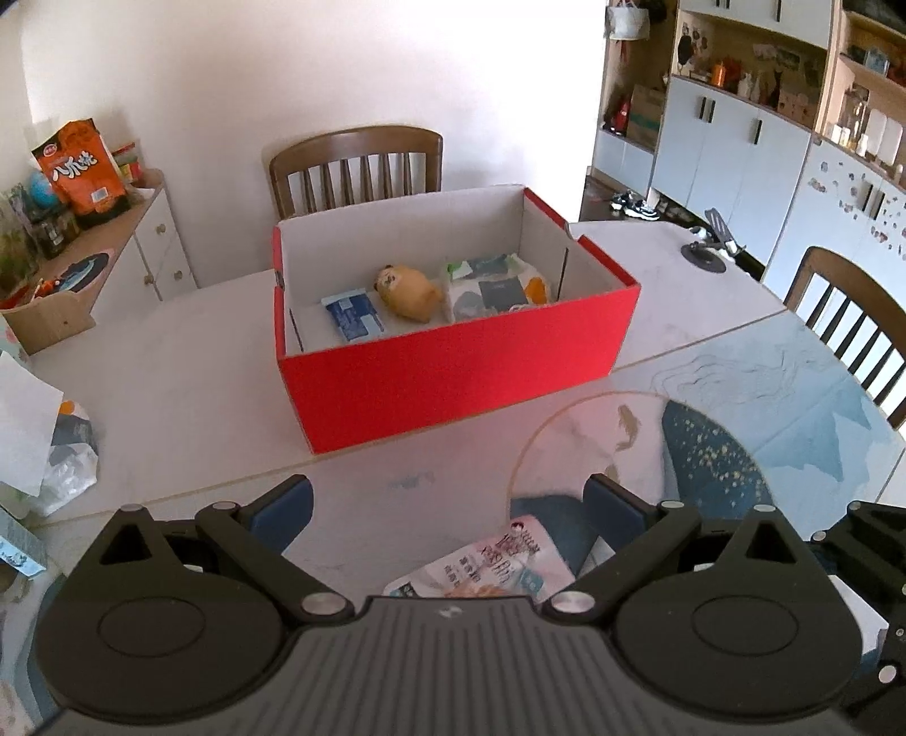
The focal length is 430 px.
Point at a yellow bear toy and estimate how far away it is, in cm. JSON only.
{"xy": [408, 292], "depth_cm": 40.9}
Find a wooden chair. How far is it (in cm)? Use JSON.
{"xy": [357, 141], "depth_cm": 95.1}
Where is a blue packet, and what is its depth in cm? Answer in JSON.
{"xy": [351, 317], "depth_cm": 41.9}
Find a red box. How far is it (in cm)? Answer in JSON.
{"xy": [453, 374], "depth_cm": 30.7}
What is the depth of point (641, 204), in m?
2.386
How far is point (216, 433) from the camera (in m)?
0.336
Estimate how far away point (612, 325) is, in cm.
33.1
